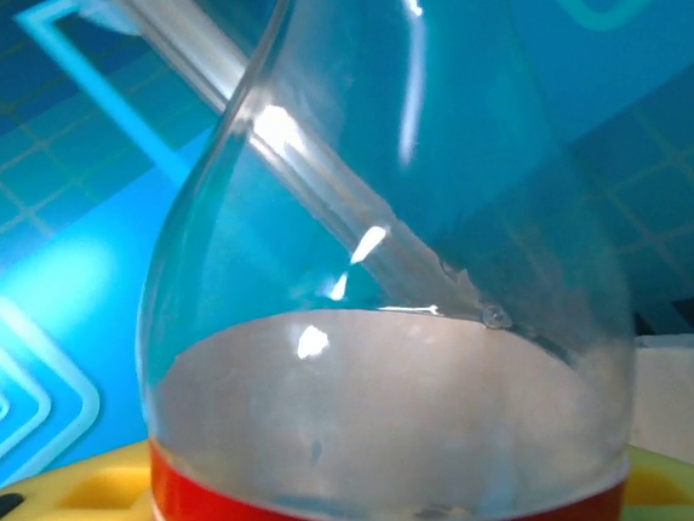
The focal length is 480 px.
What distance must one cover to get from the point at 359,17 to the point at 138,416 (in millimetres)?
280

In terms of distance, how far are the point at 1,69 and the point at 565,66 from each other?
38.1cm

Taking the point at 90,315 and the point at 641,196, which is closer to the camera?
the point at 641,196

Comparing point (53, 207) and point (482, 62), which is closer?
point (482, 62)

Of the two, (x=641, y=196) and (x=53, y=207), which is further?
(x=53, y=207)

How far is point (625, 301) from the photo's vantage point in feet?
0.889

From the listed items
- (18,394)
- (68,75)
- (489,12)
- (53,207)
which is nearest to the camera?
(489,12)

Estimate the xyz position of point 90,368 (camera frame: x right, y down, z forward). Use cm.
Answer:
(-17.1, 7.2, 31.9)

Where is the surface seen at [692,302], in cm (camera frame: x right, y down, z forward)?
(18.4, 2.2, 24.4)

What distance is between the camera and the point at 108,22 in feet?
1.248

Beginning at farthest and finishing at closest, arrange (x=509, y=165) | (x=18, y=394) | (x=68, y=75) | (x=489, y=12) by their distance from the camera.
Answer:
(x=68, y=75), (x=18, y=394), (x=509, y=165), (x=489, y=12)

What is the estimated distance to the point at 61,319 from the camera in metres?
0.321

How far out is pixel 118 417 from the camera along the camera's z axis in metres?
0.316

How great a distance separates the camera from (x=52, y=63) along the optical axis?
1.191 feet

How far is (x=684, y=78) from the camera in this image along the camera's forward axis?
18.2 cm

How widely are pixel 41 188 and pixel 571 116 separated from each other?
344 mm

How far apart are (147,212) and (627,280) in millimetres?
325

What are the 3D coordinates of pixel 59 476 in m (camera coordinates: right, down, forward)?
(-0.041, 0.031, 0.069)

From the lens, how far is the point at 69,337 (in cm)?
32.0

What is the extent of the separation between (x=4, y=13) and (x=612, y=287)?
0.464 metres

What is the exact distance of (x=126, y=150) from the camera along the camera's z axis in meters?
0.362

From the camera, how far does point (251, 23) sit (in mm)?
348
